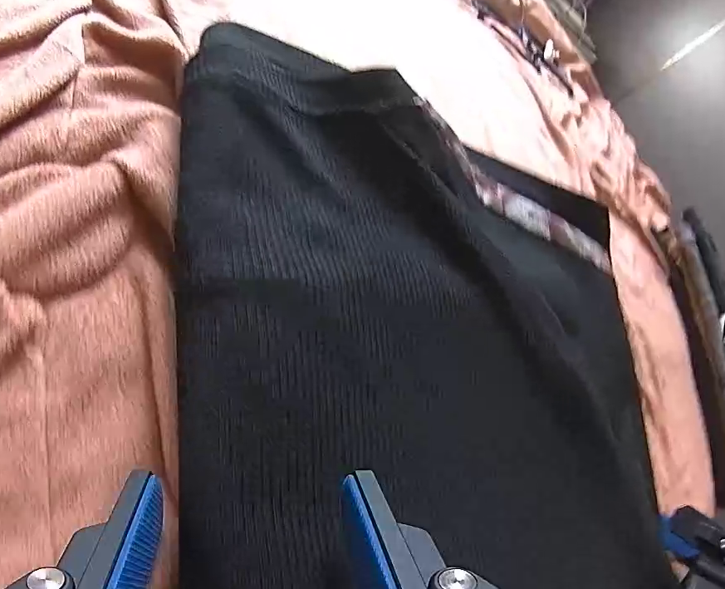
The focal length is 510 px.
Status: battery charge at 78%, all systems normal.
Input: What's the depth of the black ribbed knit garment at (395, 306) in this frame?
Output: 15.3 cm, roughly.
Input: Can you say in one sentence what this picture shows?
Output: A black ribbed garment is laid out on a rumpled pinkish-orange fabric, with my open gripper's jaws in front of it.
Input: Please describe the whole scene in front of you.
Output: I see a black ribbed garment spread over a soft, wrinkled pinkish-orange cloth, with a patterned strip showing near its top edge. The grey and blue jaws of my gripper are at the bottom of the view, and part of another blue and dark device is at the lower right. A grey surface and some dark, blurry items are visible along the upper right.
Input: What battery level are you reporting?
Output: 78%
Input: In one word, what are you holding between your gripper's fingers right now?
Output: Nothing
